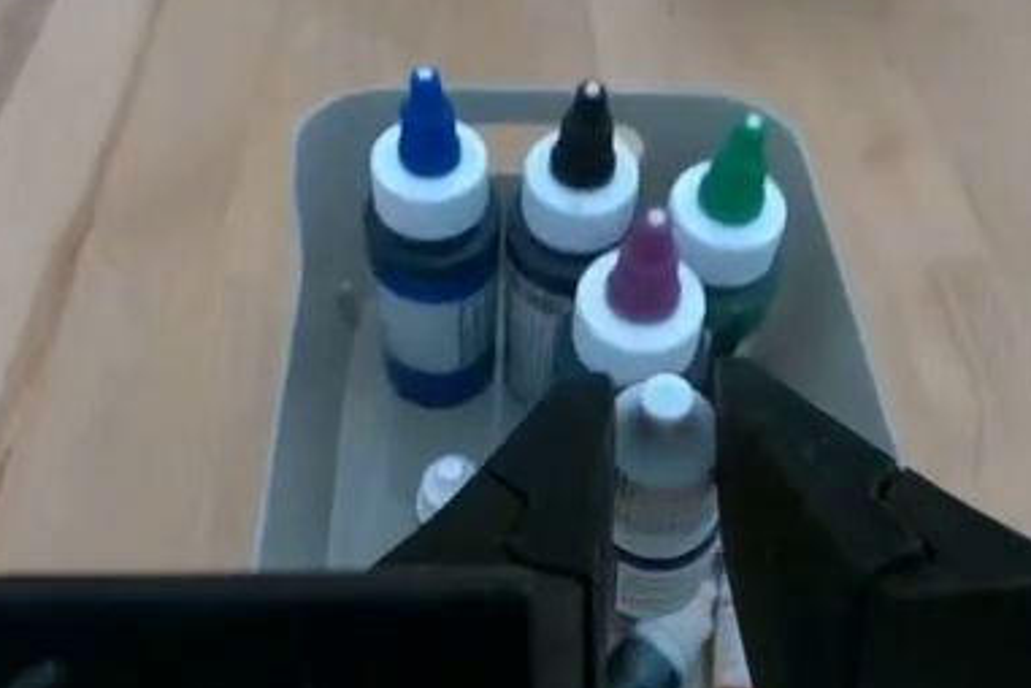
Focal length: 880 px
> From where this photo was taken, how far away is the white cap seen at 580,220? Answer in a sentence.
The white cap seen at 580,220 has a depth from the camera of 19.8 centimetres.
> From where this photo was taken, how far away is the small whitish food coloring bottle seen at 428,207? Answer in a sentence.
The small whitish food coloring bottle seen at 428,207 has a depth from the camera of 19.8 centimetres.
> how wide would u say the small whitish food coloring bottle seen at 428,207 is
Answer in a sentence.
The small whitish food coloring bottle seen at 428,207 is roughly 3.2 centimetres across.
